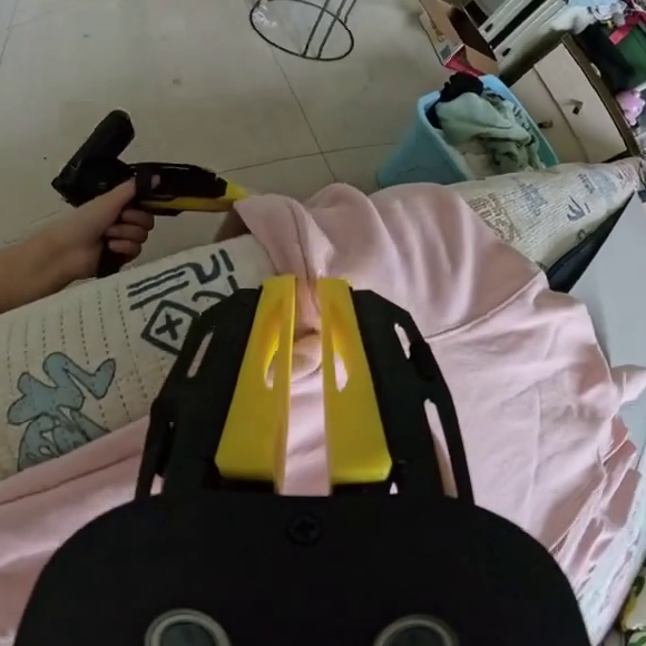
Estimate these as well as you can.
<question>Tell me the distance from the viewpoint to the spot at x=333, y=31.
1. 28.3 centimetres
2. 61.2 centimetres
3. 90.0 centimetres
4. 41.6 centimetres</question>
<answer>3</answer>
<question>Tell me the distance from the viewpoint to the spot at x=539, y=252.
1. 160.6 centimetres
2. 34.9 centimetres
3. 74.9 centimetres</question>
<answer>2</answer>
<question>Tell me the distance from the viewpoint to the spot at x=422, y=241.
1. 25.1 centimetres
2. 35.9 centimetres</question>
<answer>1</answer>
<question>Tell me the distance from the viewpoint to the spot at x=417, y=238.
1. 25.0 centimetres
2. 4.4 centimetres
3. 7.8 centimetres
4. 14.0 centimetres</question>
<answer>1</answer>
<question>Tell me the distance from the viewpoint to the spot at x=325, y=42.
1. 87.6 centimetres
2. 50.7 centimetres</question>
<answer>1</answer>
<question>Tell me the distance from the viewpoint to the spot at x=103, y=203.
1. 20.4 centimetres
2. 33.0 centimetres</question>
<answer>1</answer>
